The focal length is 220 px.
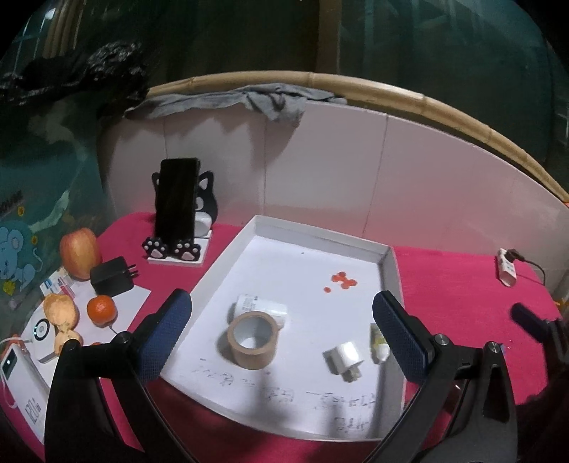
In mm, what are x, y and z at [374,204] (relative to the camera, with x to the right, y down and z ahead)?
(171, -53, 375)

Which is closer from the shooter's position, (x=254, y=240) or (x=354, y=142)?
(x=354, y=142)

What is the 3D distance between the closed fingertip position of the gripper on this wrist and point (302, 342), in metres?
0.145

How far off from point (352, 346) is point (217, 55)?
647mm

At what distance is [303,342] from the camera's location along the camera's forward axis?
0.778ft

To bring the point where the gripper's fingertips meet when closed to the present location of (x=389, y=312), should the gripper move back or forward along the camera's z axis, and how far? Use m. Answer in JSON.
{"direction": "back", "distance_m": 0.042}

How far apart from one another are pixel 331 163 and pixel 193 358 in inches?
13.63

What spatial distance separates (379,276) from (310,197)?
0.182 metres

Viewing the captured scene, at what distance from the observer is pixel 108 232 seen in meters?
0.369

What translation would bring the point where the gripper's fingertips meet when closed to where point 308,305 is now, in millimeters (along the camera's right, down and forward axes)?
(37, 63, 155)

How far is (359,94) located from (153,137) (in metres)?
0.388

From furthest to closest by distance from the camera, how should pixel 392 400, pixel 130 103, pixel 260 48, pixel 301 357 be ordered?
pixel 260 48 → pixel 130 103 → pixel 301 357 → pixel 392 400

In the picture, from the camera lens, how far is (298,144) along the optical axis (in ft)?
1.103

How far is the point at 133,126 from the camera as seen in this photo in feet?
1.082

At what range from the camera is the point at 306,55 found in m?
0.351

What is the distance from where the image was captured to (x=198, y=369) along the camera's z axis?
195mm

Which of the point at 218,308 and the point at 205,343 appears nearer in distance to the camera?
the point at 205,343

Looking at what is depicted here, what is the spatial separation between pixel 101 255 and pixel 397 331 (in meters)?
0.457

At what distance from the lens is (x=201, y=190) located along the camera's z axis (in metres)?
0.350

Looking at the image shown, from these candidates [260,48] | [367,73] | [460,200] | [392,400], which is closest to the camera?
[392,400]

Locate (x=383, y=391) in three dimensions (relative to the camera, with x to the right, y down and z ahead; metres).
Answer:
(0.113, 0.176, 0.177)

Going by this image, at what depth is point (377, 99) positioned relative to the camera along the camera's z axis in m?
0.304

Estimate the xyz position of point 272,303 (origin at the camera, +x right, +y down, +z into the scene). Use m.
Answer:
(-0.011, 0.081, 0.243)

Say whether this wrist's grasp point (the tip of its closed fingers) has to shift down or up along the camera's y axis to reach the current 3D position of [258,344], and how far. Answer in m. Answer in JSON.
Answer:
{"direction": "down", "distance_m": 0.095}

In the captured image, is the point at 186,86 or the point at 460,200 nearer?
the point at 186,86

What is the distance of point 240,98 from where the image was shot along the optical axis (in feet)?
0.977

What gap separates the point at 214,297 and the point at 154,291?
95 millimetres
